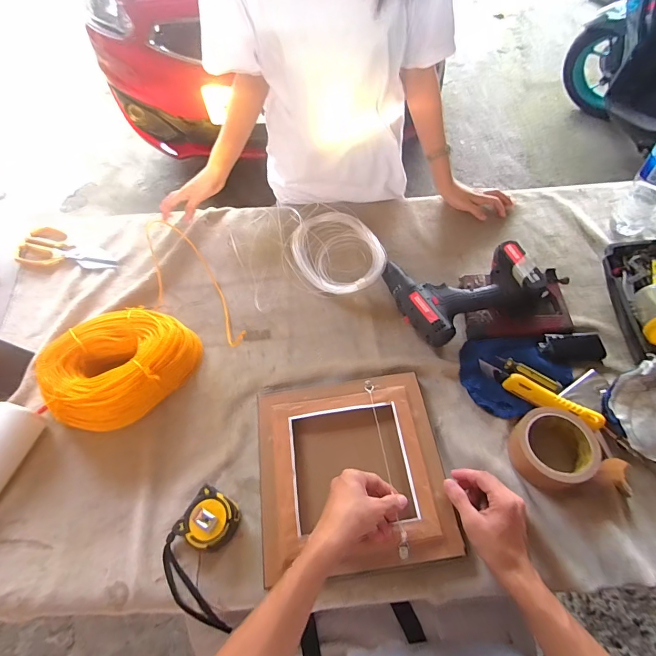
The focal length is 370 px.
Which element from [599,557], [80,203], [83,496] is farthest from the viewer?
[80,203]

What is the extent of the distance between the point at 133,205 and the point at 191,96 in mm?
730

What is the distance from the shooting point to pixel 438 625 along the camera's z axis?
1.526 feet

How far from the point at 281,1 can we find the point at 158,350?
21.63 inches

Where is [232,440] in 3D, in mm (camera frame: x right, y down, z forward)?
(-144, 169, 564)

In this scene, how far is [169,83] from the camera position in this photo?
1664 mm

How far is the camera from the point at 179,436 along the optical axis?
0.569 meters

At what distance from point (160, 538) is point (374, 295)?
0.500m

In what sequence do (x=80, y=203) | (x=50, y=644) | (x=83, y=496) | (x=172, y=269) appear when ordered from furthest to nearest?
(x=80, y=203), (x=50, y=644), (x=172, y=269), (x=83, y=496)

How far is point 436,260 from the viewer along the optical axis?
73.2 cm

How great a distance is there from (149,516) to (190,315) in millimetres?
334

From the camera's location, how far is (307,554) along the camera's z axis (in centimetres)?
39.0

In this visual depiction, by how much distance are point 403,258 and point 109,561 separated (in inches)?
26.49

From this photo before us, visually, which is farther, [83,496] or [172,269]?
[172,269]

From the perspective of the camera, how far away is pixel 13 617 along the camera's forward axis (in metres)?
0.466

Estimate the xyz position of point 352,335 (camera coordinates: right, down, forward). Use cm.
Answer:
(4.2, 1.4, 64.7)

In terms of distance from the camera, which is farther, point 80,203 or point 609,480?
point 80,203

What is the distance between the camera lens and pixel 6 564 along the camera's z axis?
0.500 metres

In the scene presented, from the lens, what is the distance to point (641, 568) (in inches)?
16.94

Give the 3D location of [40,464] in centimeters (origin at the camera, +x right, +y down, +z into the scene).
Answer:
(-43.3, 20.6, 56.5)

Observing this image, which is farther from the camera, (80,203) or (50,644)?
(80,203)

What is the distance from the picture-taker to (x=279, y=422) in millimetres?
549

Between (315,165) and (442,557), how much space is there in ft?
2.213
